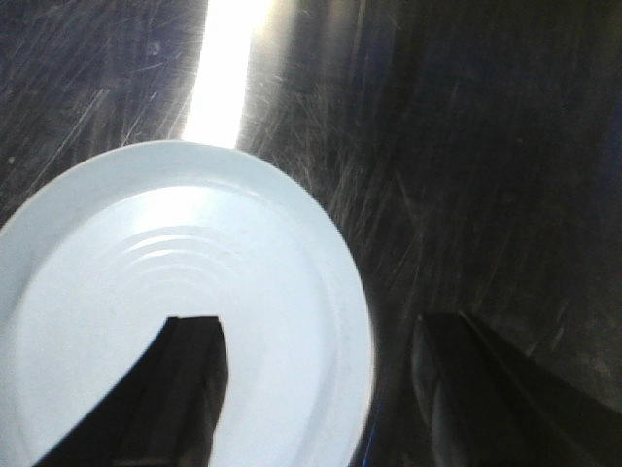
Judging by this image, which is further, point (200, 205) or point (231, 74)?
point (231, 74)

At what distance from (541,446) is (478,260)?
0.496ft

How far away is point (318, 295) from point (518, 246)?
9.1 cm

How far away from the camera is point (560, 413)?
72mm

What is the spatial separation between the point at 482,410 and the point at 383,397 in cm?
13.0

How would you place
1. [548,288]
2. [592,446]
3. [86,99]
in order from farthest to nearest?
[86,99] > [548,288] > [592,446]

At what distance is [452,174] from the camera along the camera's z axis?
0.234 metres

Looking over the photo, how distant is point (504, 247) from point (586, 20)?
0.439ft

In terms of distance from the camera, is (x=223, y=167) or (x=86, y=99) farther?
(x=86, y=99)

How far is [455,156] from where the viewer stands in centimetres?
23.7

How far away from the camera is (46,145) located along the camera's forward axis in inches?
10.54

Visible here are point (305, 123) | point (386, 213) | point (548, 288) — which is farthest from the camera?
point (305, 123)

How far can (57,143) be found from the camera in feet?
0.877

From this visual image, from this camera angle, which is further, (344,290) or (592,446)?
(344,290)

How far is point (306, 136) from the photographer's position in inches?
9.97

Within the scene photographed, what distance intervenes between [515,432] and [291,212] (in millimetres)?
170

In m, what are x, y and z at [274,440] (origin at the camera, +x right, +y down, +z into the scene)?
(-0.015, 0.093, 0.203)

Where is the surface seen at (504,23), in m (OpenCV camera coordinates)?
(0.103, -0.102, 0.260)

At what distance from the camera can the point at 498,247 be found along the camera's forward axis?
8.51 inches

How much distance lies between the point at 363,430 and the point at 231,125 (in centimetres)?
16.2

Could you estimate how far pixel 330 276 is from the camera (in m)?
0.224

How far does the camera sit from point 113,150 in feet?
0.811

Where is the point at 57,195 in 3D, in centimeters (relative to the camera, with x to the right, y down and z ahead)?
(-12.3, -1.0, 23.9)
